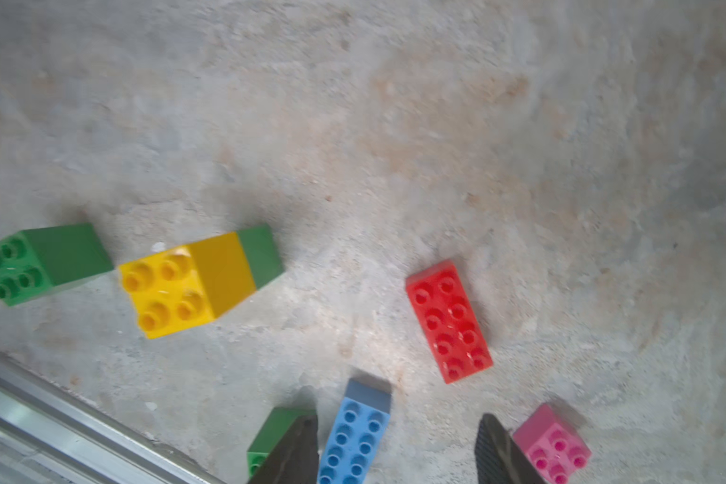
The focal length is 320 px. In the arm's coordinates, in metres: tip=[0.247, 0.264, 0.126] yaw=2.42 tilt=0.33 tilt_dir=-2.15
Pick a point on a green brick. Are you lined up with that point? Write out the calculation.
Green brick: at (39, 262)
Going straight down, the gripper lands at: (406, 302)
Gap right in the image ≈ -0.203 m
Gap up in the image ≈ 0.029 m
Image right, in the arm's axes = (cos(yaw), sin(yaw)) = (cos(2.42), sin(2.42)) = (-0.751, 0.661)
Image up, in the arm's axes = (-sin(yaw), cos(yaw)) = (-0.661, -0.751)
Move = gap right · image right + gap up · image up = -0.203 · (-0.751, 0.661) + 0.029 · (-0.661, -0.751) = (0.133, -0.156) m
New position = tip + move = (0.247, 0.264) + (0.133, -0.156) = (0.380, 0.108) m
Distance to move = √(0.133² + (-0.156)²) = 0.205 m
Lined up (within 0.02 m)? 0.205 ≥ 0.02, so no
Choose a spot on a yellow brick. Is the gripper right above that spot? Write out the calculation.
Yellow brick: at (186, 284)
Going straight down, the gripper lands at: (406, 302)
Gap right in the image ≈ -0.091 m
Gap up in the image ≈ 0.029 m
Image right, in the arm's axes = (cos(yaw), sin(yaw)) = (cos(2.42), sin(2.42)) = (-0.751, 0.661)
Image up, in the arm's axes = (-sin(yaw), cos(yaw)) = (-0.661, -0.751)
Move = gap right · image right + gap up · image up = -0.091 · (-0.751, 0.661) + 0.029 · (-0.661, -0.751) = (0.049, -0.082) m
New position = tip + move = (0.247, 0.264) + (0.049, -0.082) = (0.296, 0.182) m
Distance to move = √(0.049² + (-0.082)²) = 0.096 m
Lined up (within 0.02 m)? 0.096 ≥ 0.02, so no
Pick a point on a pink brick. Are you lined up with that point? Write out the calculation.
Pink brick: at (550, 443)
Going straight down, the gripper lands at: (406, 302)
Gap right in the image ≈ 0.093 m
Gap up in the image ≈ -0.078 m
Image right, in the arm's axes = (cos(yaw), sin(yaw)) = (cos(2.42), sin(2.42)) = (-0.751, 0.661)
Image up, in the arm's axes = (-sin(yaw), cos(yaw)) = (-0.661, -0.751)
Move = gap right · image right + gap up · image up = 0.093 · (-0.751, 0.661) + (-0.078) · (-0.661, -0.751) = (-0.018, 0.120) m
New position = tip + move = (0.247, 0.264) + (-0.018, 0.120) = (0.229, 0.384) m
Distance to move = √((-0.018)² + 0.120²) = 0.121 m
Lined up (within 0.02 m)? 0.121 ≥ 0.02, so no
